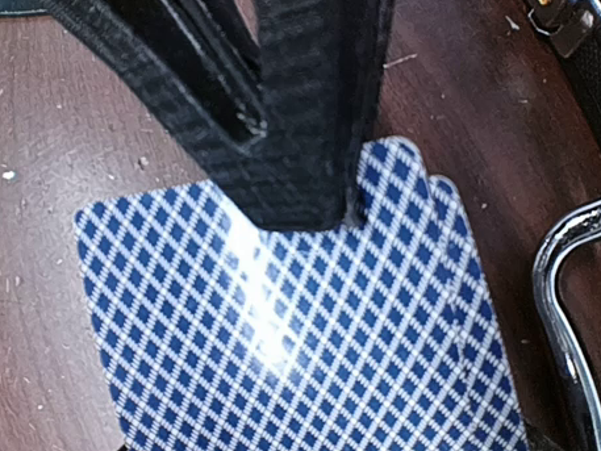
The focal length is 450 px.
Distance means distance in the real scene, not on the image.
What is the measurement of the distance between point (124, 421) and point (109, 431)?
44 millimetres

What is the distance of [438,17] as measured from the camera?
11.7 centimetres

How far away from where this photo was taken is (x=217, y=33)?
0.061m

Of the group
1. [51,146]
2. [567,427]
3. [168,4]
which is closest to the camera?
[168,4]

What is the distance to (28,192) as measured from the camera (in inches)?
4.53

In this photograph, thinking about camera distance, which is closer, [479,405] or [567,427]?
[479,405]

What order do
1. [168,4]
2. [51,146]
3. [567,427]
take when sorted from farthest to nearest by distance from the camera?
[51,146], [567,427], [168,4]

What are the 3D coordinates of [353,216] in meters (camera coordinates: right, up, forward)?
(0.008, 0.001, 0.066)

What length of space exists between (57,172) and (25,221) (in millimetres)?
17

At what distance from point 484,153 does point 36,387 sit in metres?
0.137

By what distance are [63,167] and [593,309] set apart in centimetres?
15.0

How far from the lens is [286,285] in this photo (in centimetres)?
6.7

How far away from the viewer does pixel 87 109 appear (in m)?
0.119

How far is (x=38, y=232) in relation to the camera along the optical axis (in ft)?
0.369

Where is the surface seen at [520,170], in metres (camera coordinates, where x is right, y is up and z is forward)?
(0.058, 0.014, 0.107)

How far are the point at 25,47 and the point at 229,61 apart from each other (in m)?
0.113

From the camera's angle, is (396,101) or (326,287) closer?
(326,287)

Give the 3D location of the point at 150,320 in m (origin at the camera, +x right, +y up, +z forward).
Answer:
(-0.024, -0.015, 0.067)

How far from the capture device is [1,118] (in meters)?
0.121

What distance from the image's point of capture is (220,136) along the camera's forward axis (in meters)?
0.058

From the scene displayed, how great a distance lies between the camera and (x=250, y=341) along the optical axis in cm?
6.7

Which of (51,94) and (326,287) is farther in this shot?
(51,94)

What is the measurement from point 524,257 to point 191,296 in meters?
0.081
